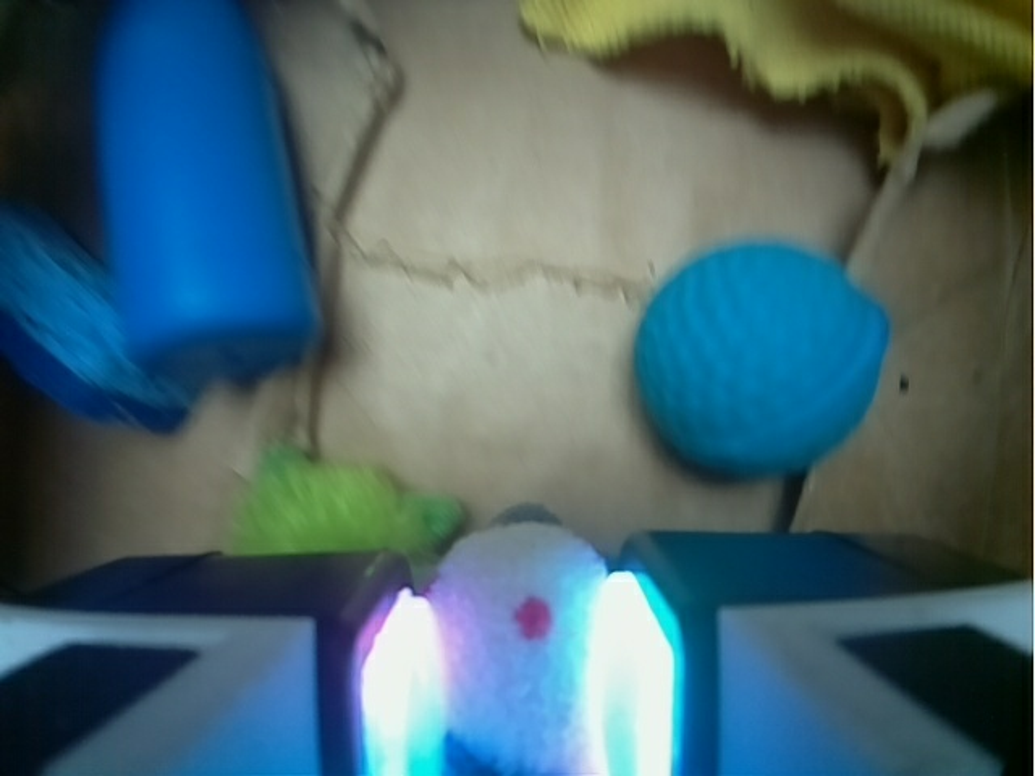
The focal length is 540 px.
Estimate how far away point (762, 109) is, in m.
0.115
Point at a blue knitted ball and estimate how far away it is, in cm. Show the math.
Location: (760, 358)
Opposite edges: (638, 331), (874, 392)
Size in pixels = √((874 - 638)² + (392 - 331)²) = 244 px
True size ≈ 3.8 cm
Depth = focal length · true size / size in pixels = 540 · 3.8 / 244 = 8.4 cm
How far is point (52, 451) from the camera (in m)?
0.120
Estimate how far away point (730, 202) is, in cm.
11.5
